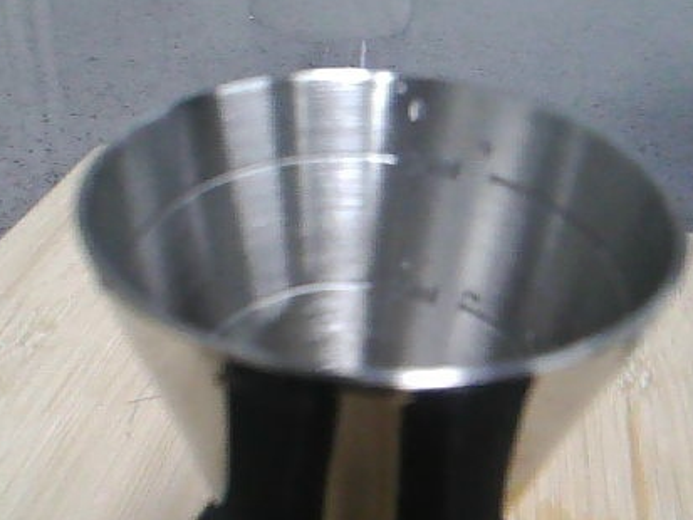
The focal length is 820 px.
At which pixel can you see a steel jigger, and how far away, in cm?

[375, 297], 9.4cm

what is distance of the surface at [79, 334] to the camera
[cm]

22.3

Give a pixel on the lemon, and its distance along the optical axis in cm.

no lemon visible

